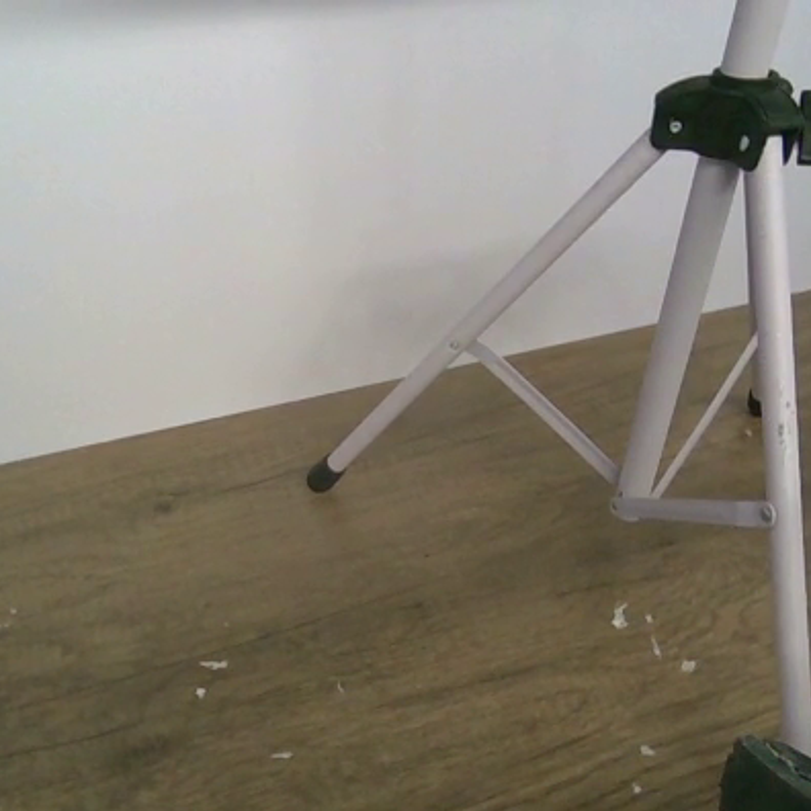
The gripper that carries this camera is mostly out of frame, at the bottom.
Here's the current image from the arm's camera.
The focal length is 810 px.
(1) Required end-effector translation to the tripod leg at pixel [629, 168]? Spell it out.
Solution: Thirteen centimetres to the right / six centimetres up / thirty-two centimetres forward
(2) Q: in the tool frame, how should the end effector translate to align with the music stand at pixel [738, 117]? Spell it out.
Solution: Sixteen centimetres to the right / eight centimetres up
(3) how far sideways is the thin metal rod at pixel [496, 363] from the tool tip
Spell it out.
Solution: Nine centimetres to the right
(4) In the approach direction, what's the distance between the fingertips and the thin metal rod at pixel [496, 363]? Spell it out.
Solution: Thirty-eight centimetres
(5) How much farther forward along the gripper's axis is the music stand at pixel [738, 117] than the fingertips? Spell it out.
Solution: Twenty-nine centimetres
